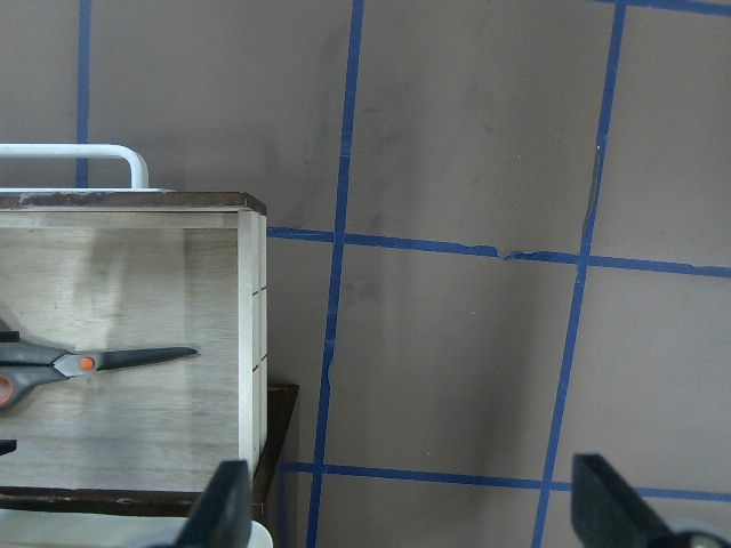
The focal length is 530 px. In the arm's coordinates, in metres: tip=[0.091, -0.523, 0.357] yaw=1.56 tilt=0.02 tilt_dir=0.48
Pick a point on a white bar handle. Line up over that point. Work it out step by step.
White bar handle: pixel (8, 148)
Spot straight below the gripper: (378, 294)
Error right in the picture ≈ -0.255 m
Error up in the picture ≈ 0.128 m
Picture right, in the arm's axes = (cos(yaw), sin(yaw)) = (cos(1.56), sin(1.56)) = (0.011, 1.000)
Picture up, in the arm's axes = (-sin(yaw), cos(yaw)) = (-1.000, 0.011)
Move = error right × picture right + error up × picture up = -0.255 × (0.011, 1.000) + 0.128 × (-1.000, 0.011) = (-0.131, -0.254) m
Goal = tip + move = (0.091, -0.523) + (-0.131, -0.254) = (-0.040, -0.777) m
Distance to move = √((-0.131)² + (-0.254)²) = 0.286 m
Lined up before moving (within 0.02 m)? 0.286 ≥ 0.02, so no
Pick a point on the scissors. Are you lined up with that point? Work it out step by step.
Scissors: pixel (29, 364)
Spot straight below the gripper: (378, 294)
Error right in the picture ≈ -0.266 m
Error up in the picture ≈ -0.029 m
Picture right, in the arm's axes = (cos(yaw), sin(yaw)) = (cos(1.56), sin(1.56)) = (0.011, 1.000)
Picture up, in the arm's axes = (-sin(yaw), cos(yaw)) = (-1.000, 0.011)
Move = error right × picture right + error up × picture up = -0.266 × (0.011, 1.000) + (-0.029) × (-1.000, 0.011) = (0.026, -0.266) m
Goal = tip + move = (0.091, -0.523) + (0.026, -0.266) = (0.117, -0.789) m
Distance to move = √(0.026² + (-0.266)²) = 0.267 m
Lined up (within 0.02 m)? 0.267 ≥ 0.02, so no
